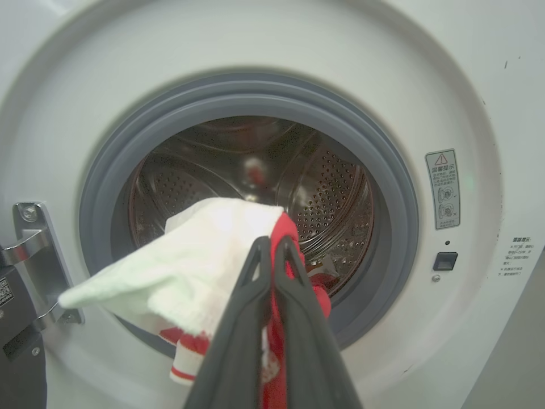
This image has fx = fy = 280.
If I'm looking through this camera, how far away is point (432, 138)?
Answer: 23.8 cm
Camera-to-point (121, 354) range?
Answer: 31.7 cm
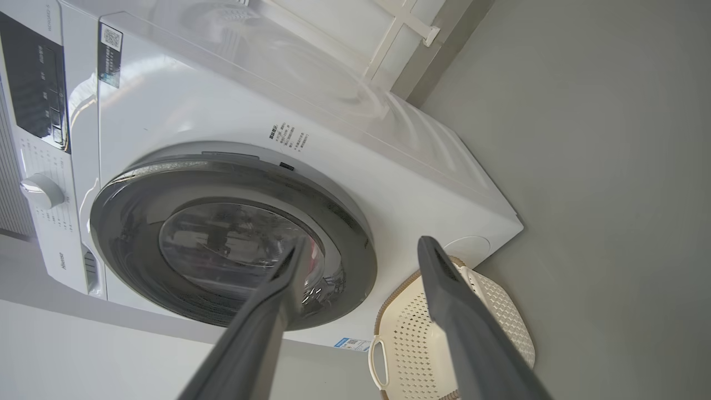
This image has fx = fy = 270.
If I'm looking through this camera, how far away is the door located at (128, 222)?
Answer: 41.1 cm
Camera-to-point (644, 41) range?
Answer: 43.7 cm
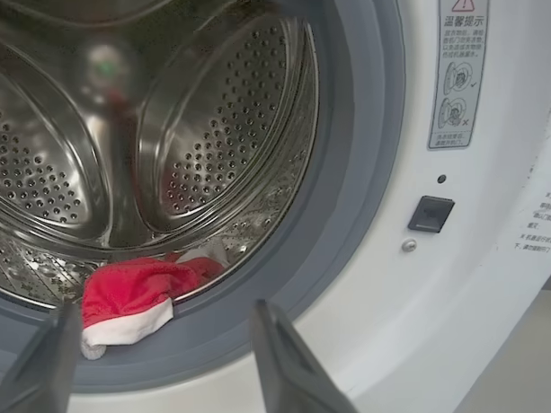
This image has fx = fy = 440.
If I'm looking through this camera, how far away is the perforated steel drum located at (22, 136)?
Answer: 50.3 cm
Camera-to-point (341, 63) range?
Answer: 24.3 cm
